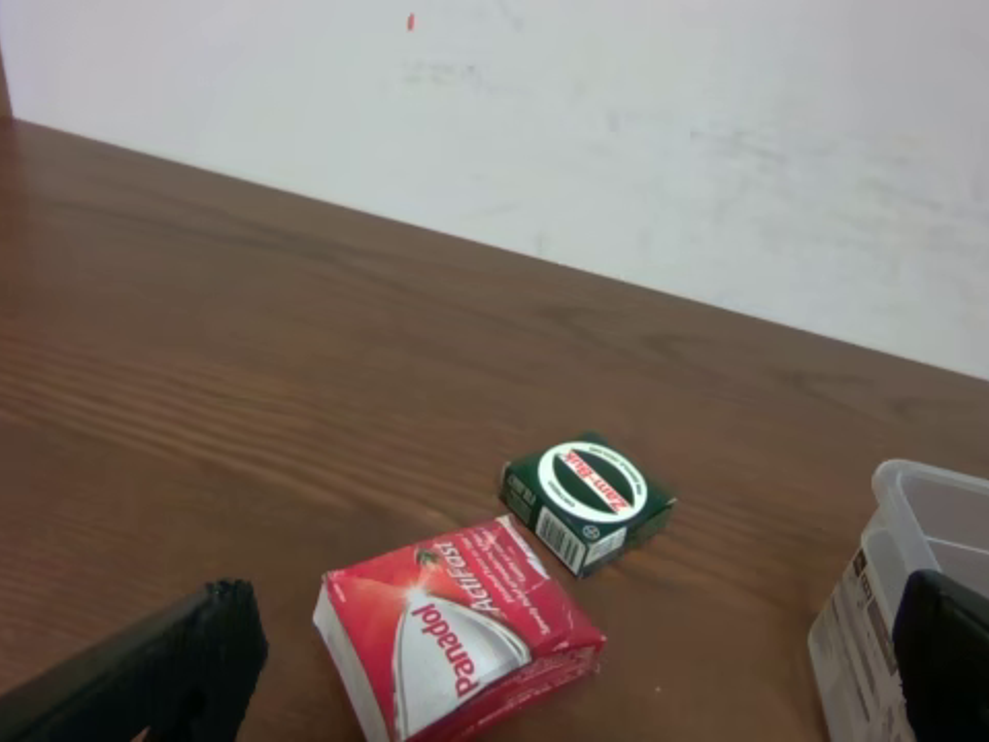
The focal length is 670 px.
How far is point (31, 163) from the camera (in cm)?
52.8
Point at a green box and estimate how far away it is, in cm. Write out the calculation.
Pixel: (580, 493)
Edge pixels: (543, 453), (632, 545)
Span in the image = sqrt((632 - 543)^2 + (545 - 453)^2) = 128 px
Real span: about 6.3 cm
Depth = focal length * real span / span in the image = 670 * 6.3 / 128 = 33.0 cm
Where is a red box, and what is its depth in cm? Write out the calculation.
Pixel: (460, 635)
Edge pixels: (342, 679), (557, 584)
Span in the image = sqrt((557 - 342)^2 + (679 - 584)^2) = 235 px
Real span: about 8.3 cm
Depth = focal length * real span / span in the image = 670 * 8.3 / 235 = 23.7 cm
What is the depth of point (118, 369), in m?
0.357
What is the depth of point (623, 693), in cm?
27.1
